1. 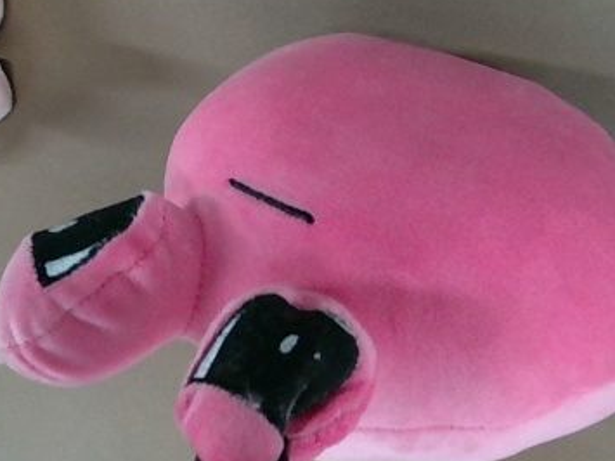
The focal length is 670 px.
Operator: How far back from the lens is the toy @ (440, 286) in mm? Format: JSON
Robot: {"answer_mm": 182}
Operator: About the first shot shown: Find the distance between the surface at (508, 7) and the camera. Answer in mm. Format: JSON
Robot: {"answer_mm": 283}
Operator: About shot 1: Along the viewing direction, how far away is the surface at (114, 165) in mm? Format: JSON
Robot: {"answer_mm": 398}
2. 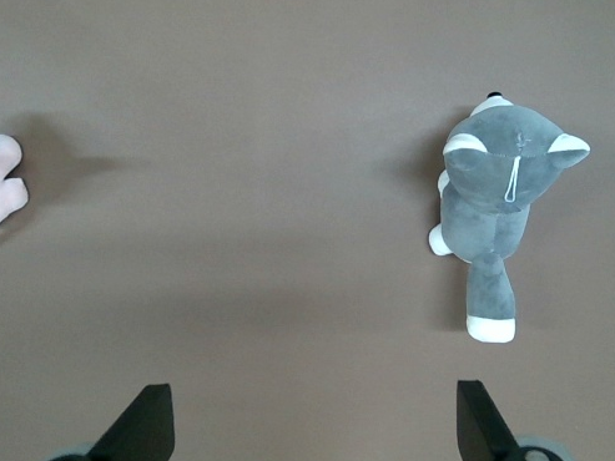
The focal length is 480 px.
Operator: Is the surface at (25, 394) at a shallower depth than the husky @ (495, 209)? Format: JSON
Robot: {"answer": false}
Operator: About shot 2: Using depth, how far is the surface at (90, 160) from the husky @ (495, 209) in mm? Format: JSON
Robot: {"answer_mm": 505}
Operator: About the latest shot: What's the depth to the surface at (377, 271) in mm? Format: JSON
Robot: {"answer_mm": 627}
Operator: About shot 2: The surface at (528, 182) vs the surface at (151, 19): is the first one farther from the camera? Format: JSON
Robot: {"answer": false}
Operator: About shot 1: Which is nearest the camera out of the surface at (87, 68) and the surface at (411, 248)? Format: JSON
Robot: {"answer": "surface at (411, 248)"}
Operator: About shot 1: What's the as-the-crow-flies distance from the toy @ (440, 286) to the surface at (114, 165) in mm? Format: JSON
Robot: {"answer_mm": 269}
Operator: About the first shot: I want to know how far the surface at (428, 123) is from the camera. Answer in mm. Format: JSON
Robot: {"answer_mm": 188}
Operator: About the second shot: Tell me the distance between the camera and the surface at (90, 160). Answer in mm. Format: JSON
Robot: {"answer_mm": 643}
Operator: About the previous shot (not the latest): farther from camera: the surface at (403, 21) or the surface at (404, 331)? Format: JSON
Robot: {"answer": "surface at (403, 21)"}
